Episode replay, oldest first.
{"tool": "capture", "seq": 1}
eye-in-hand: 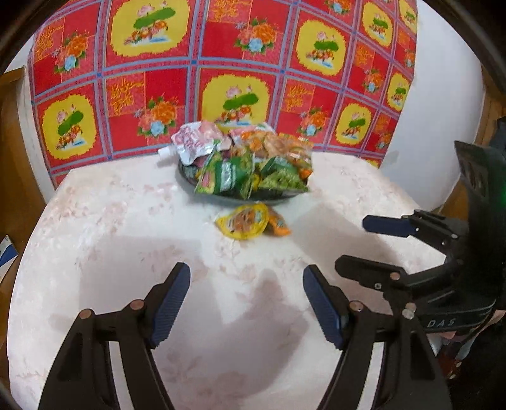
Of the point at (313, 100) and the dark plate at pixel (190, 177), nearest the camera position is the dark plate at pixel (190, 177).
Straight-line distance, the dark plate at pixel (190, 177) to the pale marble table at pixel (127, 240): 4 in.
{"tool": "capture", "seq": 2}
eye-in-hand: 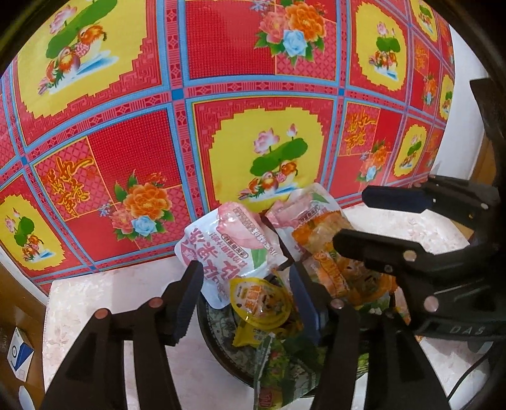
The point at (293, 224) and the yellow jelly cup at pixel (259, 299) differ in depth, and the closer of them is the yellow jelly cup at pixel (259, 299).
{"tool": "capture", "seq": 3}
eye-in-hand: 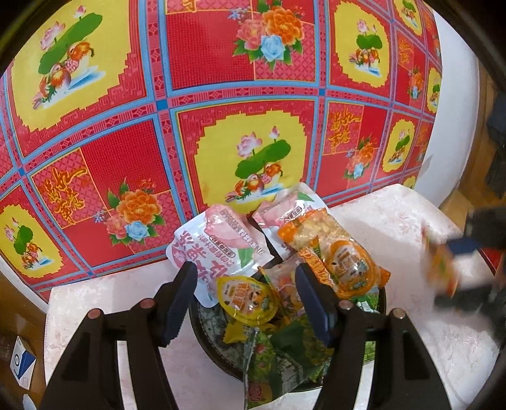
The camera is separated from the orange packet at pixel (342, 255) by 5 in.
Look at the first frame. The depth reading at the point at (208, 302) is 5 in.
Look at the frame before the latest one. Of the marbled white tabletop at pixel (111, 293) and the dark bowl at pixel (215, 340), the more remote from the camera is the marbled white tabletop.
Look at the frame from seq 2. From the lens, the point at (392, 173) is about 10 in away.
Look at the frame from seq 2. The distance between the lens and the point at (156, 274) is 7 in.
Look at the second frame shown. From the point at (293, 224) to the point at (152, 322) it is 5 in.
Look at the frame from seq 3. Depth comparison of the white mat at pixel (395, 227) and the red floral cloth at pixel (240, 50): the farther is the white mat.
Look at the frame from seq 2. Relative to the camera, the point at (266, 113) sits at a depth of 5 in.
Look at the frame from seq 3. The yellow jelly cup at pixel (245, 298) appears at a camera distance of 5 in.
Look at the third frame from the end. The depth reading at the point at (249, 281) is 6 in.
